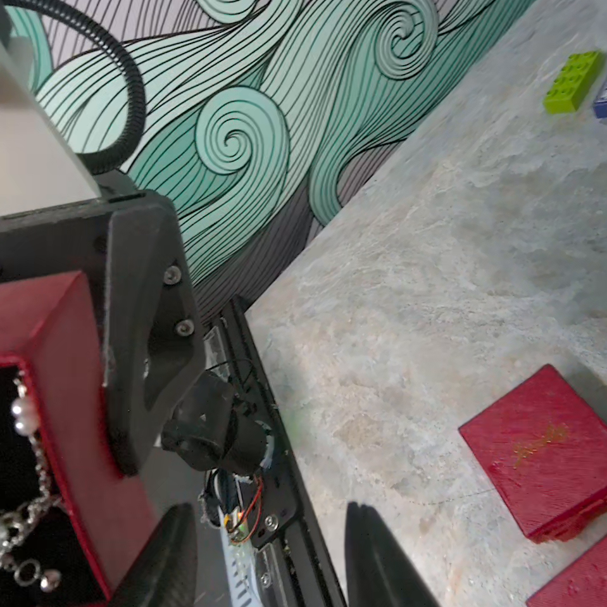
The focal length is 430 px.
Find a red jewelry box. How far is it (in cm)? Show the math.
Position in the image: (563, 469)
Edges: (502, 497), (603, 423)
Size in the image = √((603 - 502)² + (497 - 423)²) = 125 px
Actual size ≈ 8.1 cm
Distance from the camera = focal length × actual size / size in the image = 430 × 8.1 / 125 = 27.9 cm
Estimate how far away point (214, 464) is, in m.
0.47
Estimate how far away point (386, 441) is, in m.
0.42
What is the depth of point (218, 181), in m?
0.67
